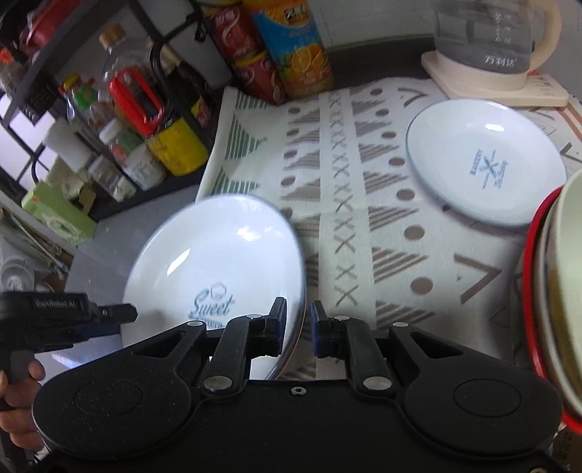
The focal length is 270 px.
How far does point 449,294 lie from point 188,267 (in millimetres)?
226

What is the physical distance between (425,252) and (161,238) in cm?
24.0

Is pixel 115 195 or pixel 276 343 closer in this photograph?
pixel 276 343

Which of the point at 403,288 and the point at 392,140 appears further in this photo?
the point at 392,140

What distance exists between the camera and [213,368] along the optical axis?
0.062 m

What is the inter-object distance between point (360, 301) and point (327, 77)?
331 millimetres

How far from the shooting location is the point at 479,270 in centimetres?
18.3

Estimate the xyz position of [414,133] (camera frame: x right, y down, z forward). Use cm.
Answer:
(11.7, -10.7, 23.9)

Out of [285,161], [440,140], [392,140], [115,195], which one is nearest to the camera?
[440,140]

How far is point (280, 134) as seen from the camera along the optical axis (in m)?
0.355

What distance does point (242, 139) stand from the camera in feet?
1.172

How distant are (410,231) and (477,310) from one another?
3.54 inches

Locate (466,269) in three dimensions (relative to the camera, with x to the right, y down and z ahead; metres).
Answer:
(0.137, 0.025, 0.188)

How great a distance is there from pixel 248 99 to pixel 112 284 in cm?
34.8

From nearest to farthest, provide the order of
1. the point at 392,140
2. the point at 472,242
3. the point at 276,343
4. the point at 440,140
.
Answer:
the point at 276,343, the point at 472,242, the point at 440,140, the point at 392,140

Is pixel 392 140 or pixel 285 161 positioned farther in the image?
pixel 285 161

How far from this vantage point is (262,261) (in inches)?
8.23

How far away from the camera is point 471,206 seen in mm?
206

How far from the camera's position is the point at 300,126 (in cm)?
35.0

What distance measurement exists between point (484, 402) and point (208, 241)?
235 mm

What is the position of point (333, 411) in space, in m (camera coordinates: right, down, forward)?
(0.007, 0.036, 0.048)

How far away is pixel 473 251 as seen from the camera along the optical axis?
0.192 meters

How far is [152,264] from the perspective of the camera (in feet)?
0.770
